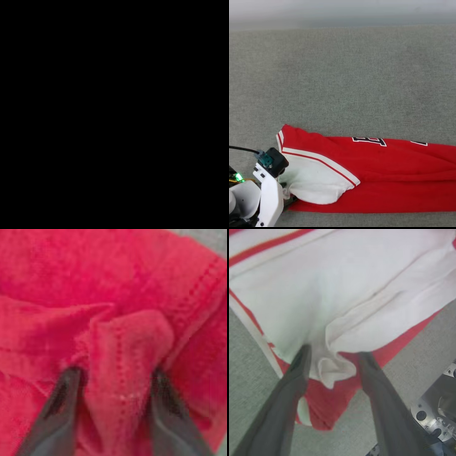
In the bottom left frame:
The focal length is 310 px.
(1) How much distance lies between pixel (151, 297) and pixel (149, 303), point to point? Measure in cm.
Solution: About 0.2 centimetres.
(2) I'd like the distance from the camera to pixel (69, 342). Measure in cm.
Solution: About 10.4 centimetres.
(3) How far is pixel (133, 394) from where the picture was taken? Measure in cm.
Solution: About 9.0 centimetres.
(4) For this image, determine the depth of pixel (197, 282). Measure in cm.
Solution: About 9.8 centimetres.
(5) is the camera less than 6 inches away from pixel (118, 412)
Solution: Yep.
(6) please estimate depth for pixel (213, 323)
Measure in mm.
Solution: About 100 millimetres.
